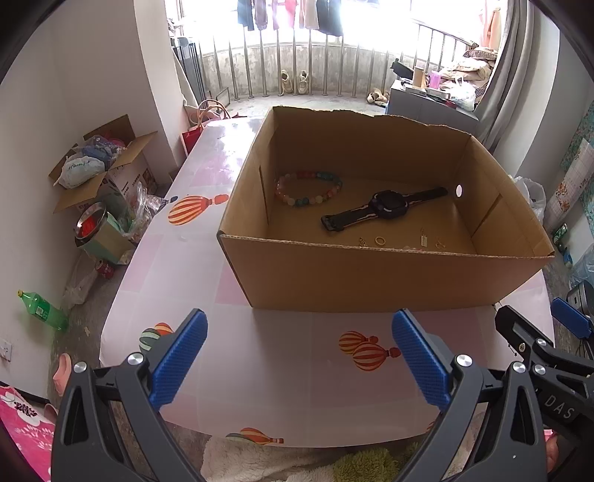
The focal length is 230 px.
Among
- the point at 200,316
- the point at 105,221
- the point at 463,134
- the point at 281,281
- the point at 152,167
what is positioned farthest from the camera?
the point at 152,167

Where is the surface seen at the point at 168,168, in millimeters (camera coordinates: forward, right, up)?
(1033, -686, 429)

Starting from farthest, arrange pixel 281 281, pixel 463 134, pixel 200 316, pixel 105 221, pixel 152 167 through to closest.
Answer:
pixel 152 167
pixel 105 221
pixel 463 134
pixel 281 281
pixel 200 316

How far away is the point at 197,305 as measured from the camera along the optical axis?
23.5 centimetres

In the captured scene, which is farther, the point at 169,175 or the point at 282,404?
the point at 169,175

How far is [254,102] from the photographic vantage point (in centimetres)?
184.7

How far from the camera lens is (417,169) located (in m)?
0.319

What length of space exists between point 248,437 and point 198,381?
7.5 cm

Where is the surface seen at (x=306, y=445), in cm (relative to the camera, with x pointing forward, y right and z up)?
(15.1, 0.9, -17.9)

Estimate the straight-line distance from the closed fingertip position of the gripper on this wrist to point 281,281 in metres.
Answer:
0.047

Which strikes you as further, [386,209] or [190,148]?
[190,148]

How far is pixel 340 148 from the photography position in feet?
1.017

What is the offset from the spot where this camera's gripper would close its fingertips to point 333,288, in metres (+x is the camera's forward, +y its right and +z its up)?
(0.048, 0.029, 0.004)

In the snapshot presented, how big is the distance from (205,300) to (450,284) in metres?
0.249

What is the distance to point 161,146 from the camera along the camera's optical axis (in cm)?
92.2

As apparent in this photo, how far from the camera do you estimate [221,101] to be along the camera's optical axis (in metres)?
1.699

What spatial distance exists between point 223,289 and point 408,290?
19.1cm

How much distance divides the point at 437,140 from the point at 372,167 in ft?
0.385

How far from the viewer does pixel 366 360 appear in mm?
198

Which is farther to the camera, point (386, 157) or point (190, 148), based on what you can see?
point (190, 148)

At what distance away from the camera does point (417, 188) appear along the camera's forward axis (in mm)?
338

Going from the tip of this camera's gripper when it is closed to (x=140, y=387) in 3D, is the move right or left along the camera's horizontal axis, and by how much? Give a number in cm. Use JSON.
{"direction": "left", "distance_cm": 4.8}

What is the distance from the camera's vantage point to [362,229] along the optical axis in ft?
0.955

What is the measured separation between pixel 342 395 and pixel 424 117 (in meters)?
1.451

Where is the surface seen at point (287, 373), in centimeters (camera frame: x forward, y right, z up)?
(19.4, -0.9, -11.7)

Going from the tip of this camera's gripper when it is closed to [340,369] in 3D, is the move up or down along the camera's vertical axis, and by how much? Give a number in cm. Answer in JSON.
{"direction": "down", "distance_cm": 8.0}

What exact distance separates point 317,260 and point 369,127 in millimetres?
237
